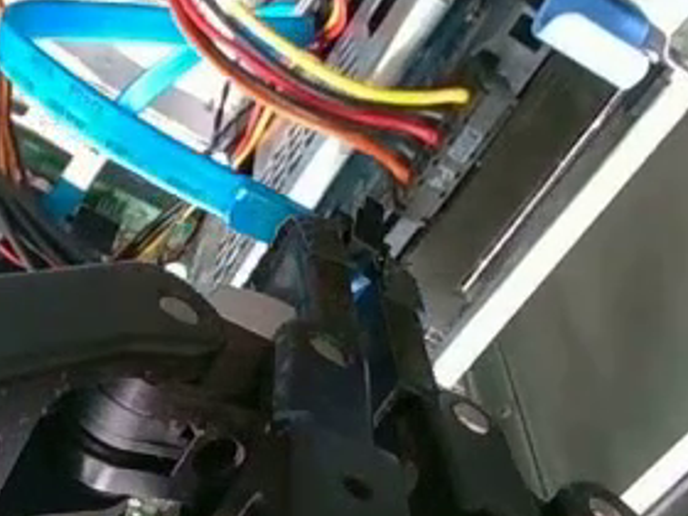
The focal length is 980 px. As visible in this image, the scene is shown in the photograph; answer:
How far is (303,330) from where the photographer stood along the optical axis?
0.122m

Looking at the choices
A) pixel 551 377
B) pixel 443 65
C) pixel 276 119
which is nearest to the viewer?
pixel 443 65

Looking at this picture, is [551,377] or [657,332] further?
[551,377]

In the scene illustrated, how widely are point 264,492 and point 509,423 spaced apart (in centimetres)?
19.2

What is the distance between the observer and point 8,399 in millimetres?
88

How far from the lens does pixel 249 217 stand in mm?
168

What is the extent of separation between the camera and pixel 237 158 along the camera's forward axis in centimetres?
24.5

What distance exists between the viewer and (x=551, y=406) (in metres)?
0.262

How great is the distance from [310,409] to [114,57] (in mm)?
227

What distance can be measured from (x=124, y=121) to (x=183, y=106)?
14.9 centimetres

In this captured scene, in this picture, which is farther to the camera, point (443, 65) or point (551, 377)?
point (551, 377)

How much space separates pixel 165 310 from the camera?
110 millimetres

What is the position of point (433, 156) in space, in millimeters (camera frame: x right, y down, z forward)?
(13, -15, 151)

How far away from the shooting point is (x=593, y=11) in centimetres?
14.6

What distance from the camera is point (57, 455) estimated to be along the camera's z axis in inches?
4.07

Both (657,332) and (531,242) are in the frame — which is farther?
(657,332)

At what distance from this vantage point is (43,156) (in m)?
0.269

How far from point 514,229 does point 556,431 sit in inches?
4.02

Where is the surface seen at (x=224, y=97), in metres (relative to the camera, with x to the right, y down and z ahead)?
(-0.034, -0.045, 0.280)

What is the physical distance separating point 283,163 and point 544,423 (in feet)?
0.356

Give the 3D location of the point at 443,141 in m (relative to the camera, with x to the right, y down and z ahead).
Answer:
(0.015, -0.017, 0.151)

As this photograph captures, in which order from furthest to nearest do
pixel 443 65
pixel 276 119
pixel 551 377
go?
pixel 551 377 > pixel 276 119 > pixel 443 65
